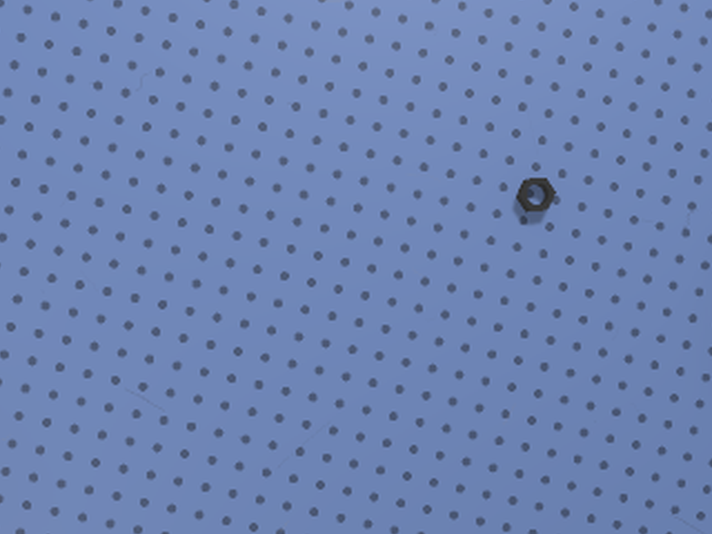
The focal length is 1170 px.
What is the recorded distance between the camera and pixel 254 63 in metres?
0.35

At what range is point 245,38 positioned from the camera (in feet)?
1.15

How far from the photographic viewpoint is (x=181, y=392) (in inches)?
13.56

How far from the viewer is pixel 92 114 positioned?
1.126 feet

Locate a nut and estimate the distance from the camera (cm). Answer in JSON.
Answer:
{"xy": [546, 194], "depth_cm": 35.9}

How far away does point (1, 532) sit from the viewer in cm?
33.6

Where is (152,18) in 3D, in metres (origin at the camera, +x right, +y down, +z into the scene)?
(-0.060, -0.073, 0.347)

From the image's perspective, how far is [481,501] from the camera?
35.6cm

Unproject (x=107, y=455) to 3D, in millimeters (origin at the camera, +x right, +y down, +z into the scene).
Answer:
(-73, 56, 341)

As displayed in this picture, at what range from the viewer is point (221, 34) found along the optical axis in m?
0.35

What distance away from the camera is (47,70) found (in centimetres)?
34.2
